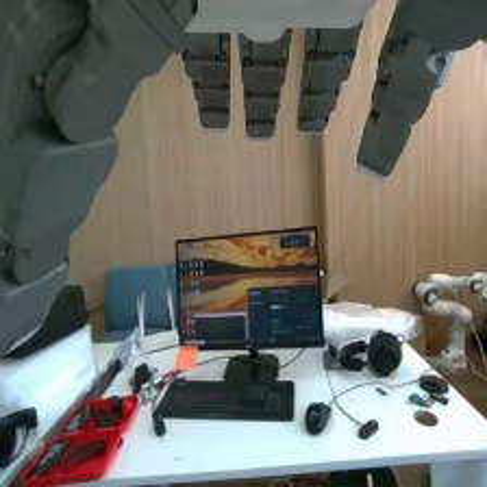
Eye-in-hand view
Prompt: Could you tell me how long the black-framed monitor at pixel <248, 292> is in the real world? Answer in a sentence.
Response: Along its longest axis, the black-framed monitor at pixel <248, 292> measures 0.532 m.

